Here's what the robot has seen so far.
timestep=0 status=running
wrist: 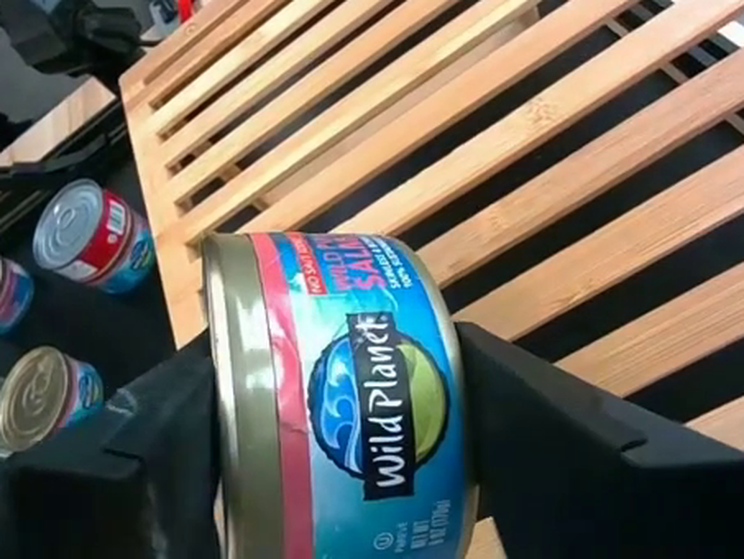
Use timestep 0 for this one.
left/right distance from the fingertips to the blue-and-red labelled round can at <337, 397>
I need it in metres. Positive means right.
-0.005
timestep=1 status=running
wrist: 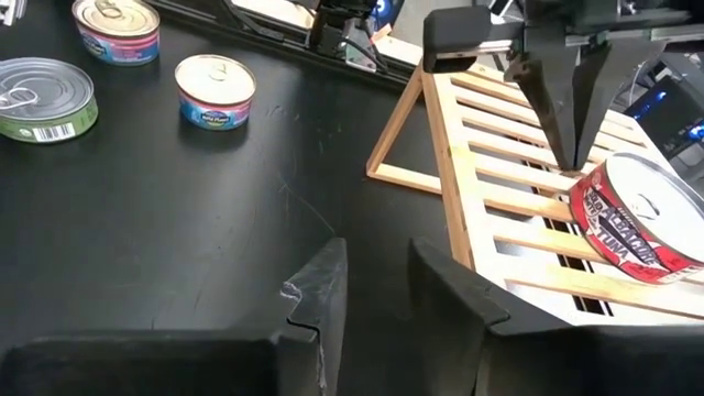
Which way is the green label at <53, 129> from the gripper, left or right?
left
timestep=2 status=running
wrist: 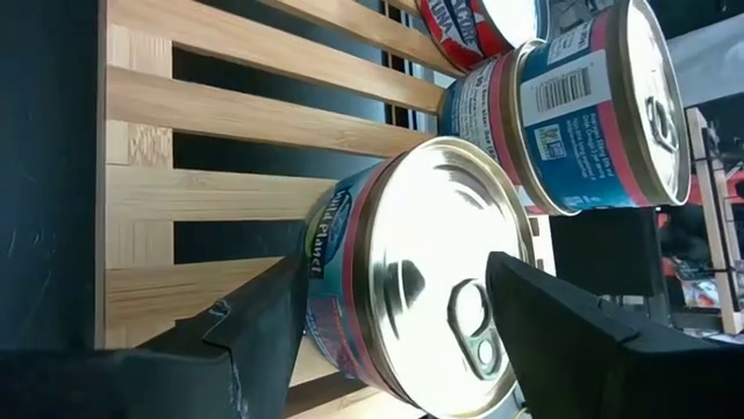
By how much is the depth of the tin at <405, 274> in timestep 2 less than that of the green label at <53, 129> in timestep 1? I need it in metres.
0.212
